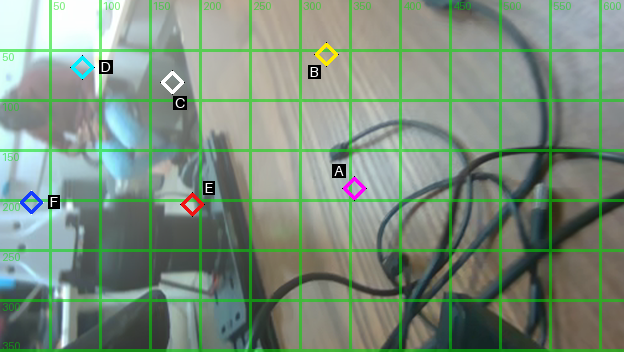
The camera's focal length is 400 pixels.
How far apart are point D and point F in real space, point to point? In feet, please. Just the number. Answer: 5.2
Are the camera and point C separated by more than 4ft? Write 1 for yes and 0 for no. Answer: 1
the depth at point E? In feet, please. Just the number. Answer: 1.6
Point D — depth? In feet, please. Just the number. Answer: 7.5
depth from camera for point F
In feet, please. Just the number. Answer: 10.6
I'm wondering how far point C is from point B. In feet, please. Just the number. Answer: 8.1
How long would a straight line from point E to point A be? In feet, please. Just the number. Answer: 0.9
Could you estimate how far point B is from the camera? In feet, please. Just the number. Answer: 1.2
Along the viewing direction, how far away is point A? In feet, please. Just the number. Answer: 1.0
